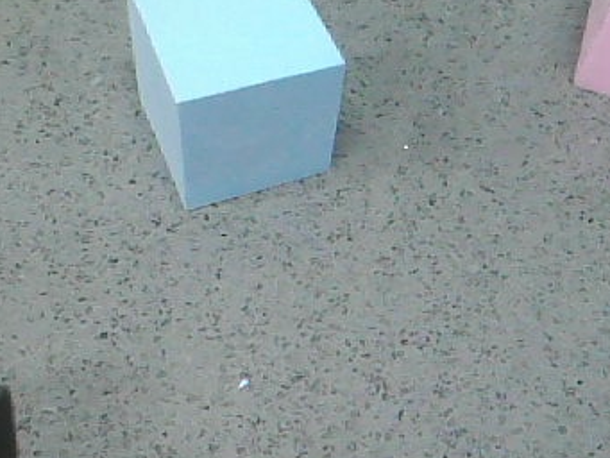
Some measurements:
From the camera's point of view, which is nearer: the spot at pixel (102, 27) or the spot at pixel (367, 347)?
the spot at pixel (367, 347)

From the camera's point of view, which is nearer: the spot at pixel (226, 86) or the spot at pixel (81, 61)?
the spot at pixel (226, 86)

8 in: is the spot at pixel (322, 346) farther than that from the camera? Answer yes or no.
yes

